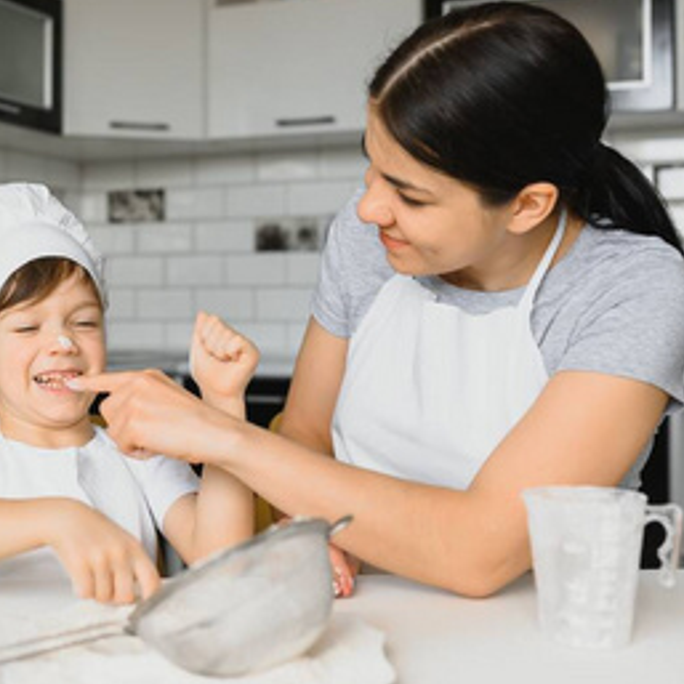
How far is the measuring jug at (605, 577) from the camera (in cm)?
89.5
